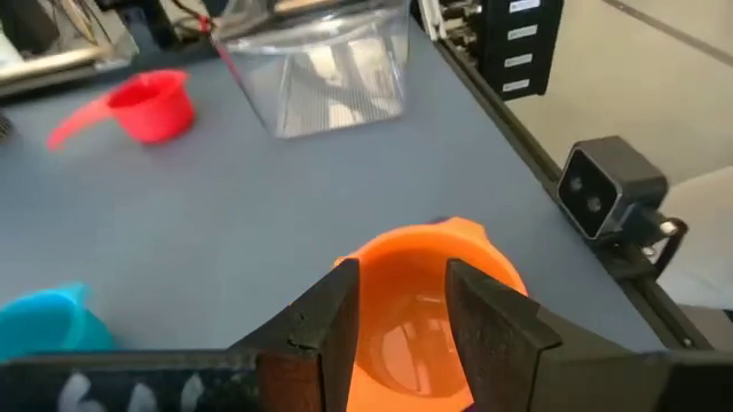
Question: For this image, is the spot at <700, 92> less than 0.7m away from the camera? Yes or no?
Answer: no

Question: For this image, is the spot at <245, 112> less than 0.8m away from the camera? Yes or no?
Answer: yes

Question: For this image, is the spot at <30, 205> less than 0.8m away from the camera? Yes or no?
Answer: yes

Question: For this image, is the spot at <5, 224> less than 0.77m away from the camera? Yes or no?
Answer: yes

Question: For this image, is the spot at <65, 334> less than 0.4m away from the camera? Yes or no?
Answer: yes

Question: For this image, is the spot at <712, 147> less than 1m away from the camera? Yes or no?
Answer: no

